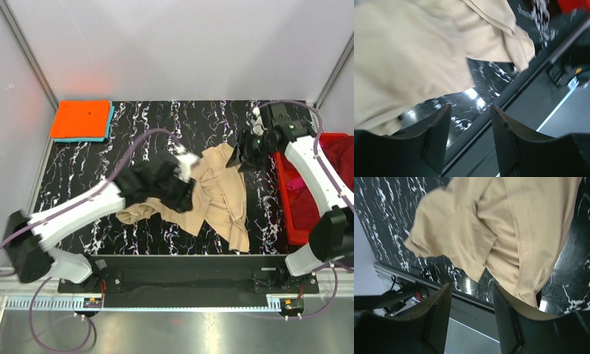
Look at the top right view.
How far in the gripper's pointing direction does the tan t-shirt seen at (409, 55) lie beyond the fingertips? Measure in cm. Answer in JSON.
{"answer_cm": 13.0}

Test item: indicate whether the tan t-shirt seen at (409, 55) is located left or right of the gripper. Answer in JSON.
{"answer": "left"}

